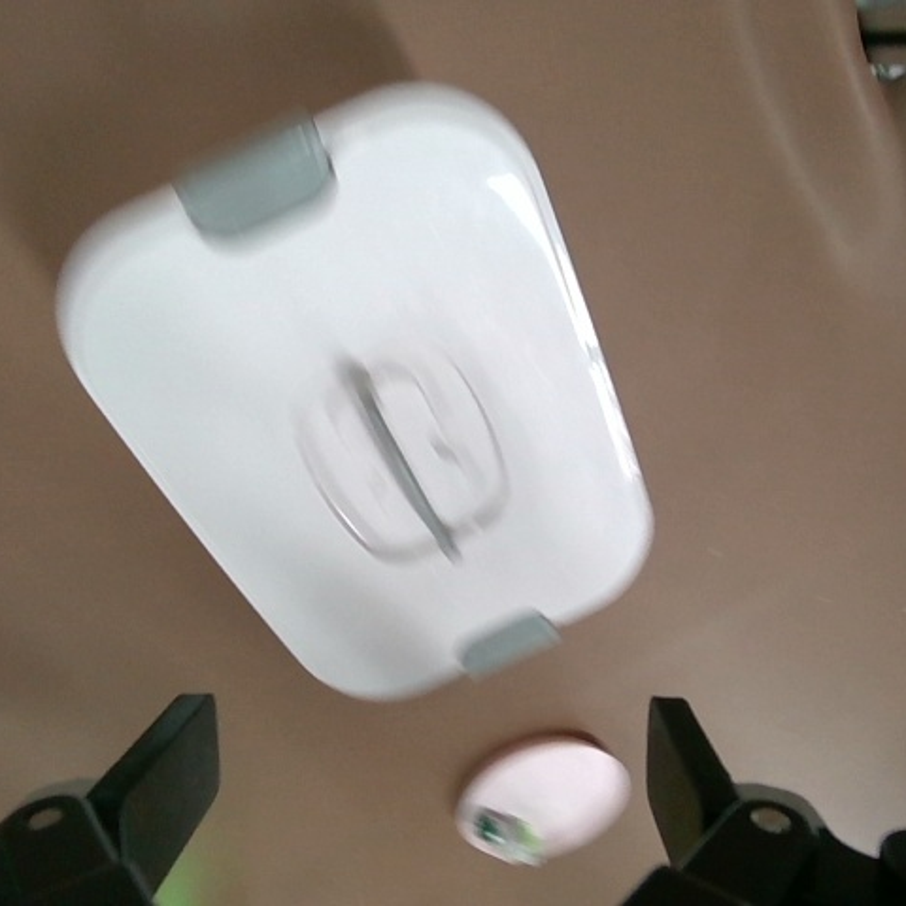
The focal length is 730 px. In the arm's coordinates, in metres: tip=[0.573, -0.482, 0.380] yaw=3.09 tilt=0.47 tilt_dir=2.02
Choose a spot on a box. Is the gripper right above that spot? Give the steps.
Box: at (361, 378)
Going straight down, the gripper lands at: (343, 373)
Error right in the image ≈ 0.008 m
Error up in the image ≈ -0.004 m
Image right, in the arm's axes = (cos(yaw), sin(yaw)) = (cos(3.09), sin(3.09)) = (-0.999, 0.052)
Image up, in the arm's axes = (-sin(yaw), cos(yaw)) = (-0.052, -0.999)
Move = error right × image right + error up × image up = 0.008 × (-0.999, 0.052) + (-0.004) × (-0.052, -0.999) = (-0.008, 0.004) m
Target = tip + move = (0.573, -0.482) + (-0.008, 0.004) = (0.565, -0.478) m
Length of the move = √((-0.008)² + 0.004²) = 0.009 m
Lined up (within 0.02 m)? 0.009 < 0.02, so yes
